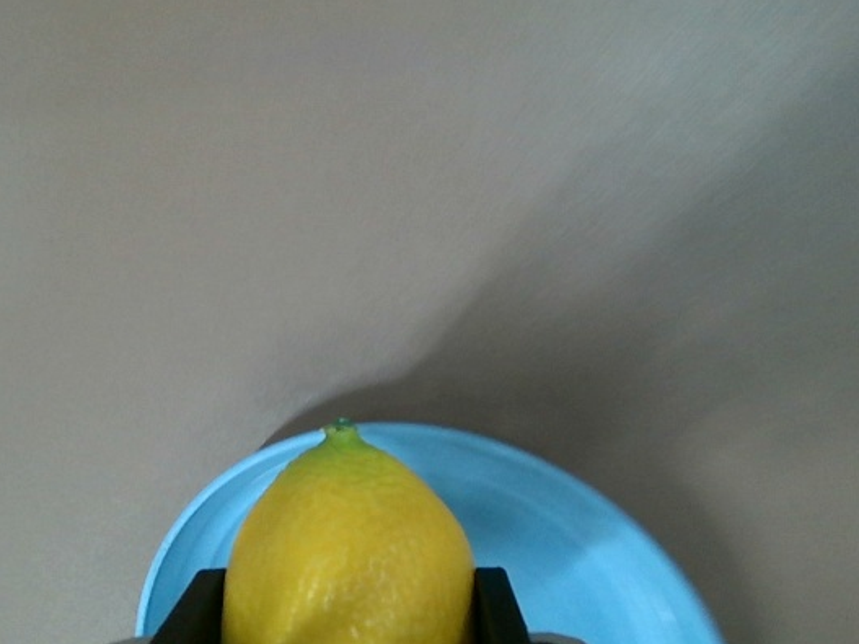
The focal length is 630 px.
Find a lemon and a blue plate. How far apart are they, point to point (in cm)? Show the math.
Lemon: pixel (348, 594), depth ≈ 12.9 cm
Blue plate: pixel (590, 577), depth ≈ 19.6 cm
Difference across the image ≈ 7.3 cm
Depth difference = 19.6 - 12.9 = 6.7 cm
Distance = √(difference across the image² + depth difference²) = √(7.3² + 6.7²) = 9.9 cm
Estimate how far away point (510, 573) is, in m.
0.205
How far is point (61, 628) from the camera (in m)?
0.262
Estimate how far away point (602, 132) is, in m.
0.183
